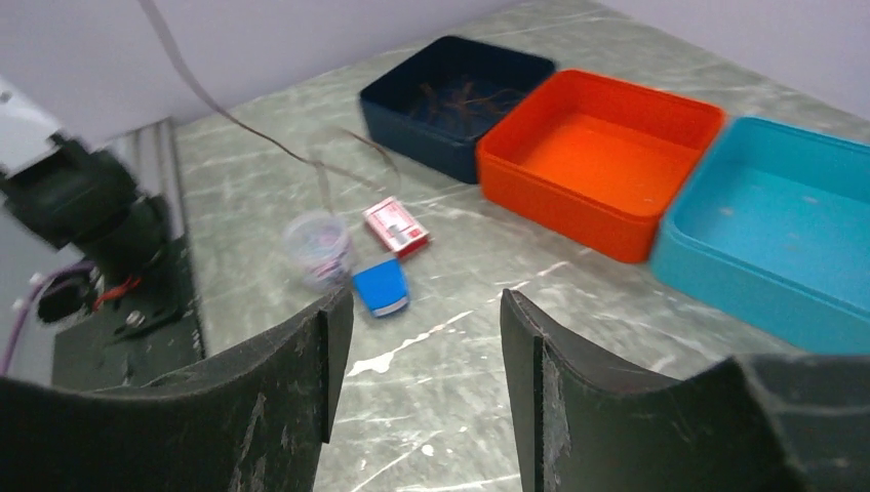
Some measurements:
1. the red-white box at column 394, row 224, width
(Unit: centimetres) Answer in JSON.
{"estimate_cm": 4.0}
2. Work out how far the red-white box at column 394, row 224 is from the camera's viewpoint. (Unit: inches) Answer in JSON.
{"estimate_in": 17.4}
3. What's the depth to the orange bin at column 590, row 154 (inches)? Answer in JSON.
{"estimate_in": 19.5}
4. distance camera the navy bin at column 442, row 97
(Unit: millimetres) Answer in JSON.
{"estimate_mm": 609}
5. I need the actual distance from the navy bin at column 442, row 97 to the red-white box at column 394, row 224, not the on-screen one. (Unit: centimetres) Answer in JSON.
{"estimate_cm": 25.1}
